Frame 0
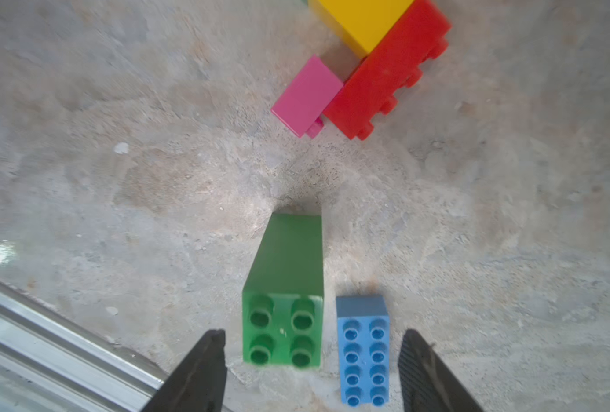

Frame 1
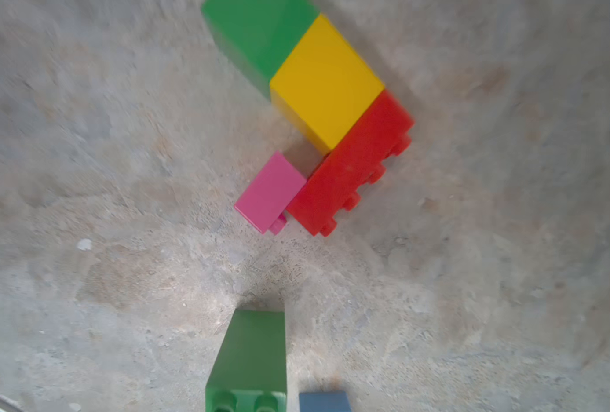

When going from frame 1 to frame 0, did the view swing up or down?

down

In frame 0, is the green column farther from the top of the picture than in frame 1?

no

